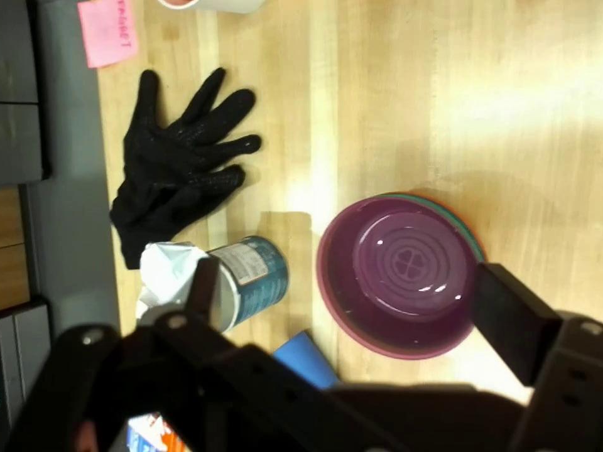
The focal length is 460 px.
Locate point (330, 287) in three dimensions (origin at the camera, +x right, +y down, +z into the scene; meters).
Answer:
(0.022, 0.048, 0.362)

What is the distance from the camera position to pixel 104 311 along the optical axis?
2.609 meters

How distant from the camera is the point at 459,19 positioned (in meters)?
0.343

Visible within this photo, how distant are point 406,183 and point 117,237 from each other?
0.405 metres

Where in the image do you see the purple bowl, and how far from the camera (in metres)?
[408, 264], 0.368 metres

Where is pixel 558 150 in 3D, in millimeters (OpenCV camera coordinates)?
(173, -51, 327)

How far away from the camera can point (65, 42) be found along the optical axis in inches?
93.08

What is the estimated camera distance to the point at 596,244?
1.070 ft

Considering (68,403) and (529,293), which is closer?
(68,403)

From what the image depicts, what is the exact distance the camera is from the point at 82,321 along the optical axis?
9.059 feet

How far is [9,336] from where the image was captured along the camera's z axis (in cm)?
265.6

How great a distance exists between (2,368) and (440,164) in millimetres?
3111

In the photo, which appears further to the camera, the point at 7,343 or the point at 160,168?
the point at 7,343

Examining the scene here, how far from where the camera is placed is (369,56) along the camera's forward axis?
0.382 metres

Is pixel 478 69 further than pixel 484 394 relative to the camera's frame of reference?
Yes

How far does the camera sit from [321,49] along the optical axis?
404 mm

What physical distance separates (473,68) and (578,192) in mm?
111

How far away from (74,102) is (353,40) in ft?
8.038

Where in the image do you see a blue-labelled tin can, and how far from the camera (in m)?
[266, 276], 0.426 m
